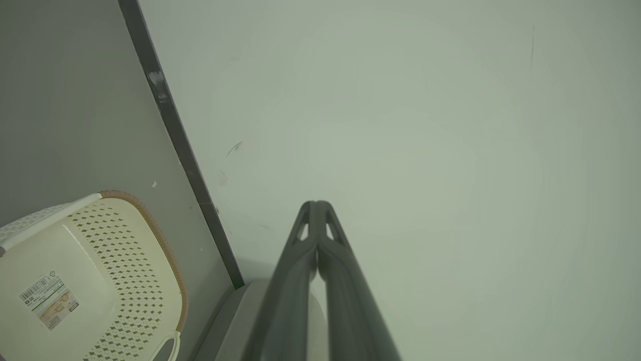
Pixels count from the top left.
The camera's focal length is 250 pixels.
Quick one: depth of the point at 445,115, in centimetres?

In this image, the depth of the point at 445,115 is roughly 50.7 centimetres.

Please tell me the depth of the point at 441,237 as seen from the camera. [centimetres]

The z-distance from the camera to the point at 441,237 is 63.8 centimetres.

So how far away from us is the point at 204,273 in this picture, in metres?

From where the picture was taken, the point at 204,273 is about 0.692 metres away.

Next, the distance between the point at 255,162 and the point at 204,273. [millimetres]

distance from the point at 255,162 to the point at 204,273 is roughly 365 millimetres

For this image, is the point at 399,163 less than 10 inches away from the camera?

no

